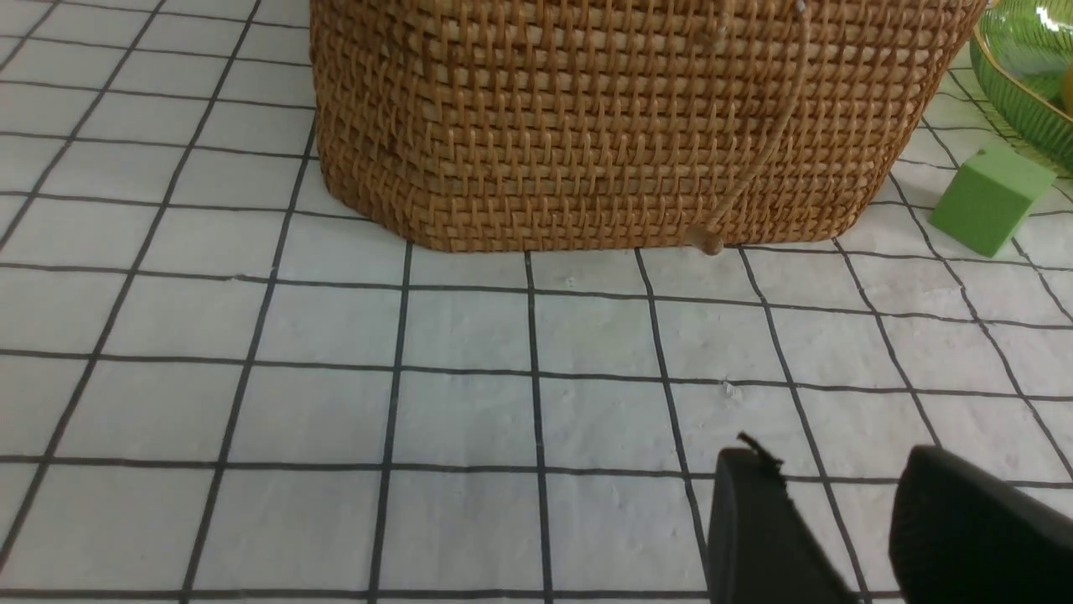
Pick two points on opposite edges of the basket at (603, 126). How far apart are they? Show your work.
Real span ~ 23.8 cm
Edge pixels: (315, 127), (914, 127)
Span in pixels = 914 - 315 = 599 px
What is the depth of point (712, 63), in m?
0.260
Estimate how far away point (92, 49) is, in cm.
36.7
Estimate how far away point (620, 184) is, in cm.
29.0
